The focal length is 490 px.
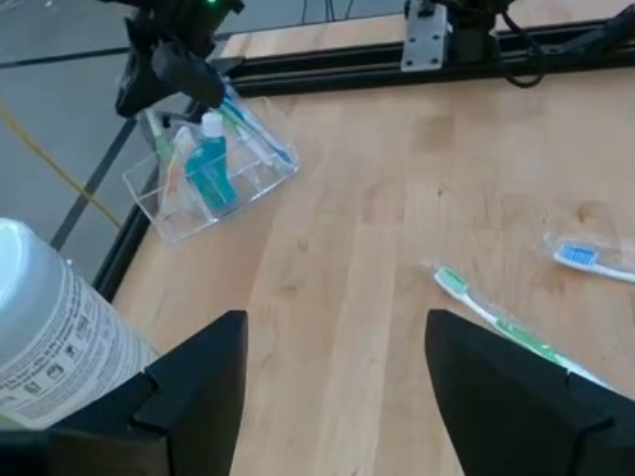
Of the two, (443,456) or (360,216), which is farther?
(360,216)

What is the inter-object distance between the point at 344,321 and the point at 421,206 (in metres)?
0.150

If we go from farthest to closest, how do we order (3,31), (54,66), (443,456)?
(3,31) > (54,66) > (443,456)

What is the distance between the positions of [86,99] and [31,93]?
18.21 inches

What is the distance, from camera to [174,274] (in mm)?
526

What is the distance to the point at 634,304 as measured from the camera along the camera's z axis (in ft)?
1.322

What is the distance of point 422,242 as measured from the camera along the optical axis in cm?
48.4

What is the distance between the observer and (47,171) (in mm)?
2257

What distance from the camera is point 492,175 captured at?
51.8 centimetres

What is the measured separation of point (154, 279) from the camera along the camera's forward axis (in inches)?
20.82

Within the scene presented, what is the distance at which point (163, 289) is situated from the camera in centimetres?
51.7

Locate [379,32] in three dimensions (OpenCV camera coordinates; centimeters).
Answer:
(8.9, -29.7, 71.7)

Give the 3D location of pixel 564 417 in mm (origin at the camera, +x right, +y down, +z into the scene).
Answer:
(31, 23, 63)

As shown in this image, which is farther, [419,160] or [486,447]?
[419,160]

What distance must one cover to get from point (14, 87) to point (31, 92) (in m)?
0.197

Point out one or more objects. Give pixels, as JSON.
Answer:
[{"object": "clear cup", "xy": [206, 175]}]

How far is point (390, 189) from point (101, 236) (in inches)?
64.66

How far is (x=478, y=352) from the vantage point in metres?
0.084
